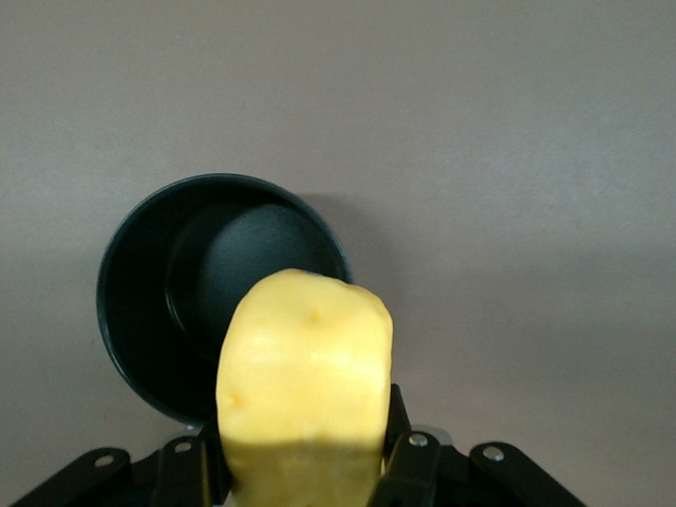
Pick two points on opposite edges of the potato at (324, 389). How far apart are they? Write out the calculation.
Physical span ≈ 5.3 cm
Edge pixels: (215, 386), (390, 392)
Span in pixels = √((390 - 215)² + (392 - 386)²) = 175 px
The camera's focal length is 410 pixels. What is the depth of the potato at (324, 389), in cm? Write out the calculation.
Depth = focal length × physical span / span in pixels = 410 × 5.3 / 175 = 12.4 cm
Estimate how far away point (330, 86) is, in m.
0.323
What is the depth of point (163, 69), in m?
0.326
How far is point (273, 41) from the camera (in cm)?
32.1
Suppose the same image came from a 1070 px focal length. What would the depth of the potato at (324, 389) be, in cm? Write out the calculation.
Depth = focal length × physical span / span in pixels = 1070 × 5.3 / 175 = 32.4 cm
